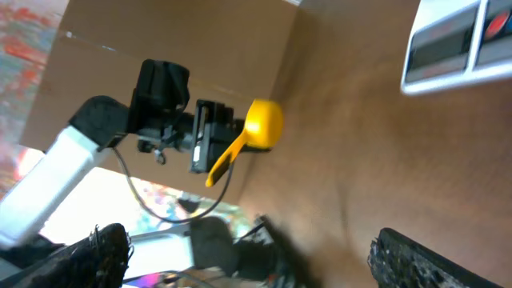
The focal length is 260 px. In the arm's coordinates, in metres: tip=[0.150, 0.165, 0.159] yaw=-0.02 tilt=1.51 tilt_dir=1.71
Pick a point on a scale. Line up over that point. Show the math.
Scale: pixel (459, 47)
Where the gripper would land: below the picture
Offset right in the picture ≈ 0.091 m
Offset up in the picture ≈ 0.171 m
Picture right, in the arm's axes = (cos(yaw), sin(yaw)) = (cos(-0.02), sin(-0.02)) = (1.000, -0.020)
Picture up, in the arm's axes = (-sin(yaw), cos(yaw)) = (0.020, 1.000)
Move = offset right · picture right + offset up · picture up = 0.091 · (1.000, -0.020) + 0.171 · (0.020, 1.000) = (0.094, 0.169) m
New position = tip + move = (0.150, 0.165) + (0.094, 0.169) = (0.244, 0.334) m
Length of the move = √(0.094² + 0.169²) = 0.193 m
Lined up before moving (within 0.02 m)? 0.193 ≥ 0.02, so no
